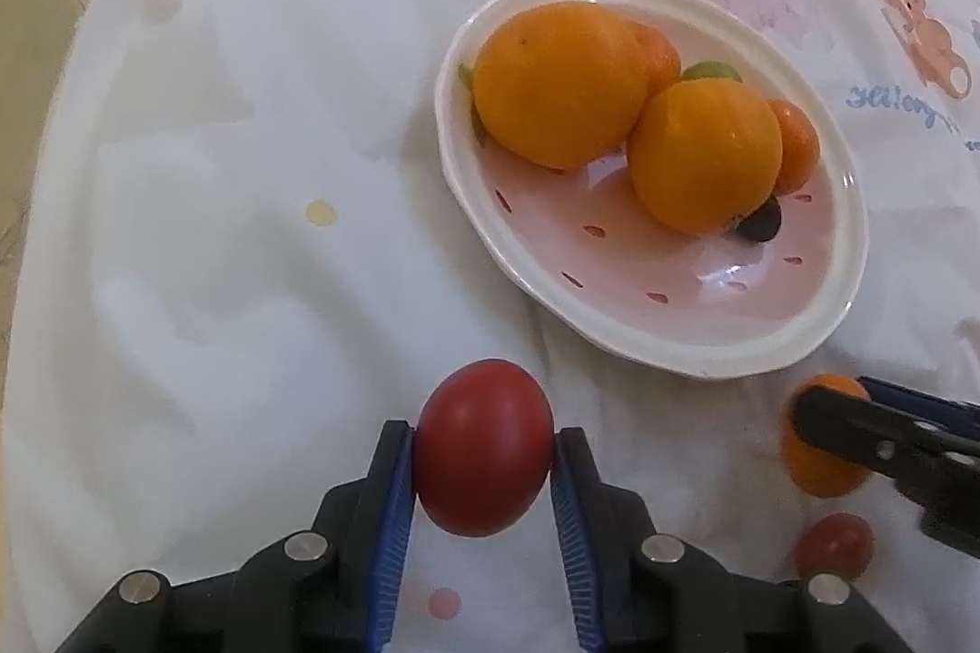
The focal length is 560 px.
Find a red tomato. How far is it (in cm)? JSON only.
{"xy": [485, 430], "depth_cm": 10.8}
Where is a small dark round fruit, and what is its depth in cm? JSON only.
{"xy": [767, 232], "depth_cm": 22.0}
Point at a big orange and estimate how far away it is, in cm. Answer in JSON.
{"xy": [560, 81], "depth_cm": 17.6}
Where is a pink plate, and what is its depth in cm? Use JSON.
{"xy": [717, 306], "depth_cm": 21.0}
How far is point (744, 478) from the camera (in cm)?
18.6
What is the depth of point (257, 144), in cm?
17.7
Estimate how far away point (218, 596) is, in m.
0.068
